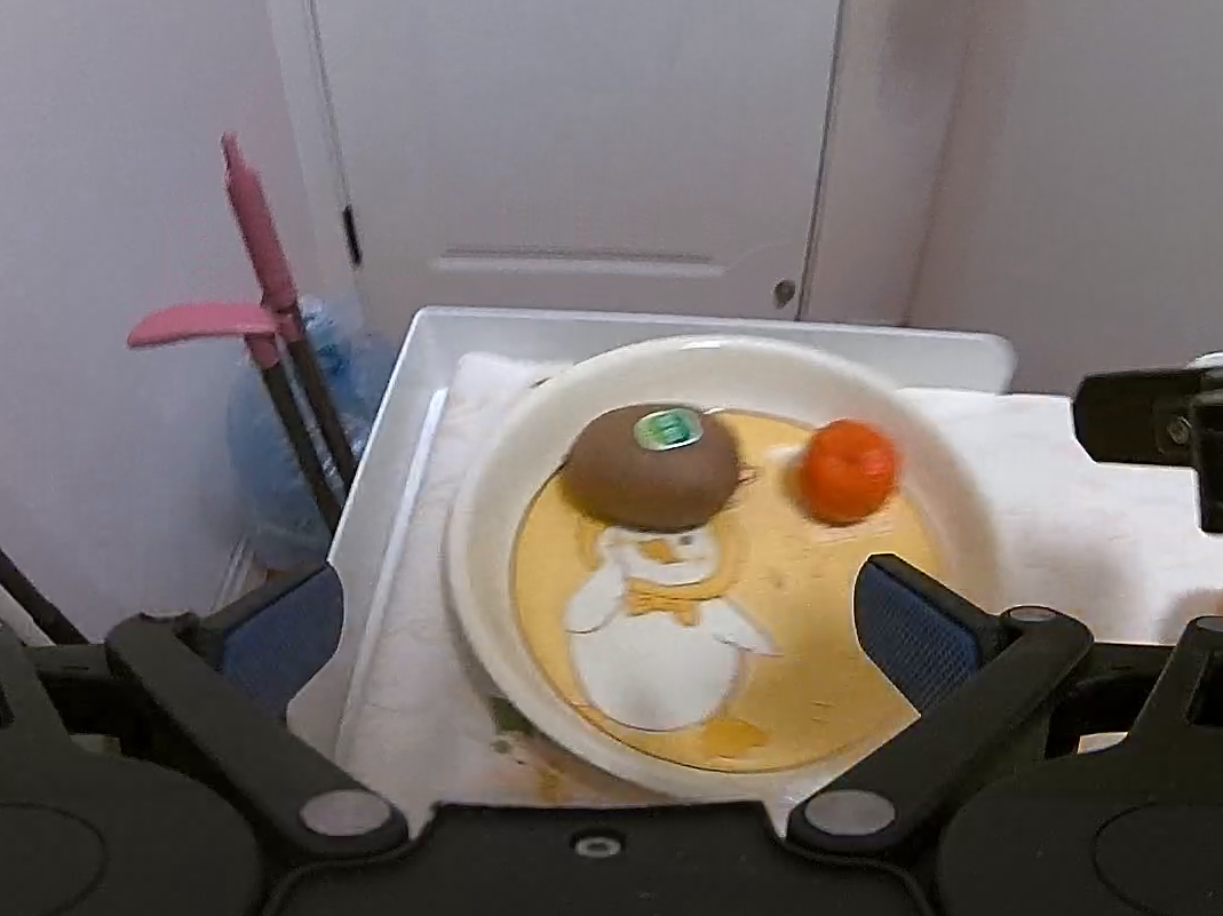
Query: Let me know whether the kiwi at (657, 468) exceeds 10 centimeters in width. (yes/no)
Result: no
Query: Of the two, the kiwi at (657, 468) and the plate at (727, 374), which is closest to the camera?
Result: the kiwi
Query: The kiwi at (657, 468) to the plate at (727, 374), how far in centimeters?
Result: about 7.4 centimeters
